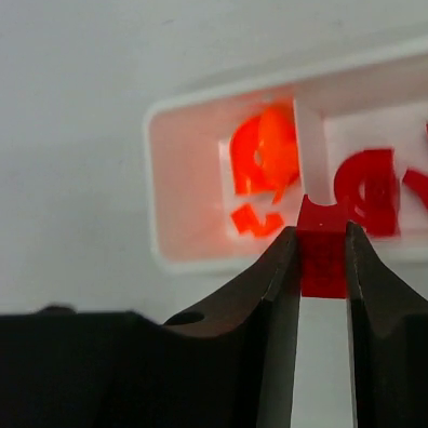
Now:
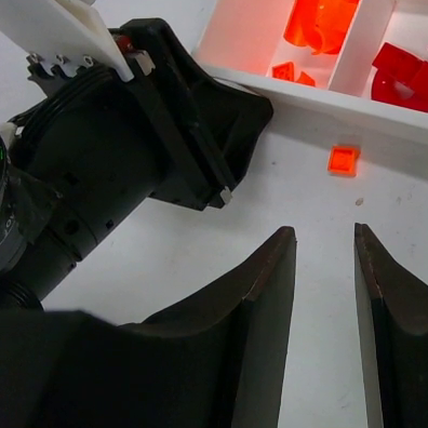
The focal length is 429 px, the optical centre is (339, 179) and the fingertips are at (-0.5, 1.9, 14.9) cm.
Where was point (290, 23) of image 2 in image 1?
[234, 177]
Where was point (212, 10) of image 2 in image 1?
[152, 203]
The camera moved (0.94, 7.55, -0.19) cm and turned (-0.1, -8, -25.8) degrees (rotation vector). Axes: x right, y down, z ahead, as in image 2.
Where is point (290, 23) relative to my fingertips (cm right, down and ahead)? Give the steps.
Same point in image 1: (234, 177)
Lens distortion: small
Without the rotation = (234, 177) rotated by (0.1, 8, 25.8) degrees = (305, 145)
Parallax in y = 145 - 23 = 122 px
Pixels from centre = 145 - 179 = -34 px
Depth = (focal length * move down - pixels from centre * move ahead) / parallax = (429 * 7.55 - (-34) * (-0.19)) / 122 = (3238.95 - 6.46) / 122 = 3232.49 / 122 = 26.5 cm
Right of the camera = (x - centre x) * depth / focal length = (290 - 339) * 26.5 / 429 = -3.0 cm
Down from the camera = (y - centre y) * depth / focal length = (23 - 179) * 26.5 / 429 = -9.6 cm
Offset = (right, down, depth) - fingertips = (-3.0, -9.6, 26.5) - (-0.5, 1.9, 14.9) = (-2.5, -11.5, 11.6) cm
Between the fingers? no
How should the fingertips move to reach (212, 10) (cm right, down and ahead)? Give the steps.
Same point in image 1: (152, 203)
Lens distortion: small
Without the rotation = (152, 203) rotated by (0.1, 8, 25.8) degrees = (226, 134)
Parallax in y = 134 - 10 = 124 px
Pixels from centre = 134 - 179 = -45 px
Depth = (focal length * move down - pixels from centre * move ahead) / parallax = (429 * 7.55 - (-45) * (-0.19)) / 124 = (3238.95 - 8.55) / 124 = 3230.4 / 124 = 26.1 cm
Right of the camera ~ -7.8 cm
Down from the camera ~ -10.4 cm
Offset = (right, down, depth) - fingertips = (-7.8, -10.4, 26.1) - (-0.5, 1.9, 14.9) = (-7.3, -12.3, 11.2) cm
Between the fingers? no
